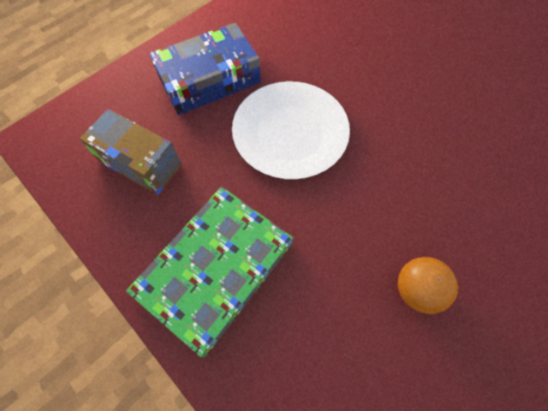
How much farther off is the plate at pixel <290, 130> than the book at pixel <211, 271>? 13.6 centimeters.
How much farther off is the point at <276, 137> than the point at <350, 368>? 15.5 centimeters.
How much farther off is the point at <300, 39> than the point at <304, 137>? 10.7 centimeters.
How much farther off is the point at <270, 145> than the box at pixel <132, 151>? 8.6 centimeters.
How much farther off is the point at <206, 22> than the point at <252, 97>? 11.0 centimeters.
